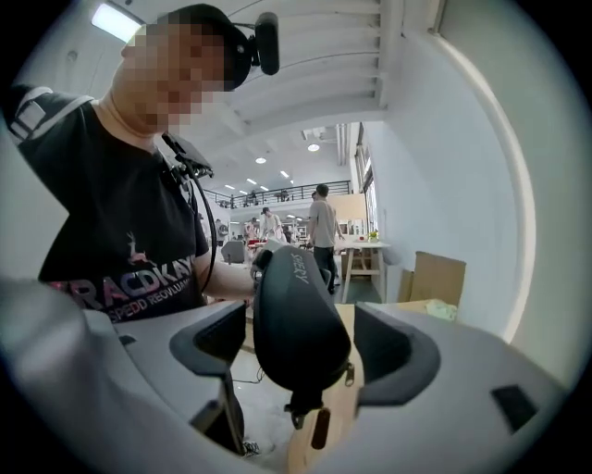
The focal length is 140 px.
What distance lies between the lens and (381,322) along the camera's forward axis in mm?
62

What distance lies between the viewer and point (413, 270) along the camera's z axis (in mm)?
1162

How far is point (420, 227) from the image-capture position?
3.432 feet

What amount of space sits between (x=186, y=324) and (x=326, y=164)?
4770mm

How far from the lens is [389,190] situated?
185.4 centimetres

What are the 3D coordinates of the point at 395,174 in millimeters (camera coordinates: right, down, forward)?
(1331, -771, 1548)

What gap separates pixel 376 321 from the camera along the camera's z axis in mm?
66

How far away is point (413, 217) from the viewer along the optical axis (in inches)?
46.01

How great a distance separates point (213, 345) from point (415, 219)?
1.656 metres

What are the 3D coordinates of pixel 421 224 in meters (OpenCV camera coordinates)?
(1.161, -0.071, 1.028)

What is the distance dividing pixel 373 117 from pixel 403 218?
1.388m

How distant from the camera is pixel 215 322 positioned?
0.063 meters

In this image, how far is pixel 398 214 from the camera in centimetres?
159.9

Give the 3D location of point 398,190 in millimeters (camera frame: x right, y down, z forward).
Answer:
(1334, -546, 1533)

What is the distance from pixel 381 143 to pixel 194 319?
280.9cm

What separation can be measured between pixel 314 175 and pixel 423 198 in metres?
3.597

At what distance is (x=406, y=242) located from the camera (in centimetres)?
136.4
